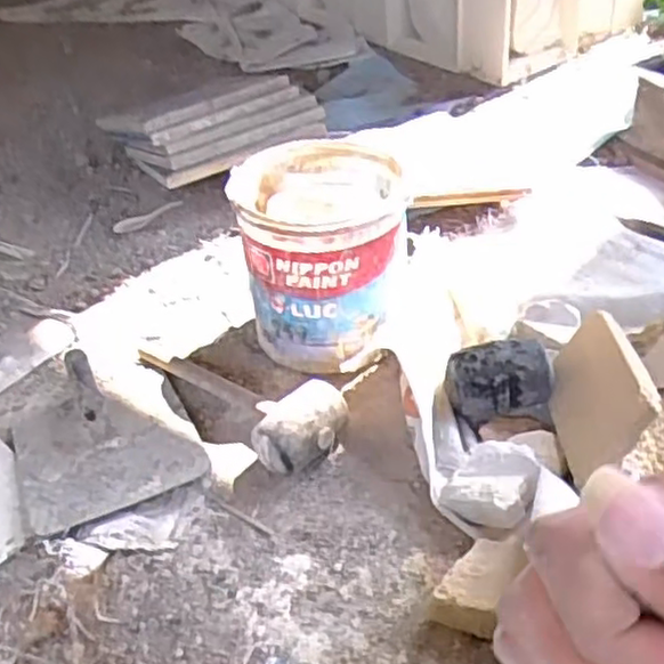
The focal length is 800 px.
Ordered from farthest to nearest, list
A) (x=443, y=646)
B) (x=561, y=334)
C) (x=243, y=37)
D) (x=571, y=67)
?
(x=243, y=37), (x=571, y=67), (x=561, y=334), (x=443, y=646)

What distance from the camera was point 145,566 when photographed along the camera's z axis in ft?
2.261

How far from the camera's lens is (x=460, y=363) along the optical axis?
76.3cm

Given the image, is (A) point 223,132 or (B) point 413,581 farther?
(A) point 223,132

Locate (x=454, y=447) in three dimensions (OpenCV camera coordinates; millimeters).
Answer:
(117, 110, 753)

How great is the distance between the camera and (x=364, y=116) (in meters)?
1.294

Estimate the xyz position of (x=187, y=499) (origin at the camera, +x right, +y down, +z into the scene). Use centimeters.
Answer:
(-13.4, 15.6, 74.6)

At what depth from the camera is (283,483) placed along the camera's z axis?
745 millimetres

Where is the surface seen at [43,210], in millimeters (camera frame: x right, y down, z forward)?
(-429, -181, 1206)

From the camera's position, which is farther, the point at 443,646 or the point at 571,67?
the point at 571,67

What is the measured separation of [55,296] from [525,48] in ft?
2.936

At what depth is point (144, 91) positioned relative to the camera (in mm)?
1548

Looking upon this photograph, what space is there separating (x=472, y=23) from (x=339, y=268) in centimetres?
74.2

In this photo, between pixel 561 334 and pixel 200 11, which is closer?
pixel 561 334

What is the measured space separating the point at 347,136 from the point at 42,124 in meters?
0.624

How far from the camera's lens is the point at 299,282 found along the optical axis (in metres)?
0.786

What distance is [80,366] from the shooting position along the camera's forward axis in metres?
0.825

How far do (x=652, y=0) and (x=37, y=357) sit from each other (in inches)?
51.14

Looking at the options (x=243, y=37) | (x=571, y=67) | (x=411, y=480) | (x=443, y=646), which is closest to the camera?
(x=443, y=646)

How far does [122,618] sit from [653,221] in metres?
0.796

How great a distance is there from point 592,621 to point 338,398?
0.592m

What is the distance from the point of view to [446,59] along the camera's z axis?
1432mm

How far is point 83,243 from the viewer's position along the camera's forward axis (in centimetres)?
111.4
